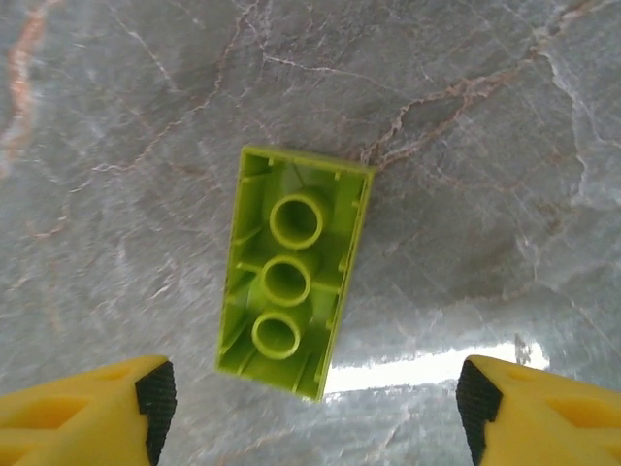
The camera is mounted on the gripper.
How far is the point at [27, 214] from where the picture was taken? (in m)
0.137 metres.
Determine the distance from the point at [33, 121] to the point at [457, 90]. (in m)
0.135 metres.
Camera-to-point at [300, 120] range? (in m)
0.108 metres.
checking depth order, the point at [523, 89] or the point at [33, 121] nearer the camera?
The point at [523, 89].
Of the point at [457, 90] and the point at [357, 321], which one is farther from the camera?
The point at [357, 321].
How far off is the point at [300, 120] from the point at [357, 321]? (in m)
0.064 metres.
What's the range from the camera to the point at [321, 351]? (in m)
0.110 metres.
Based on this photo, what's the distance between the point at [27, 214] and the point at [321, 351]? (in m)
0.117 metres.
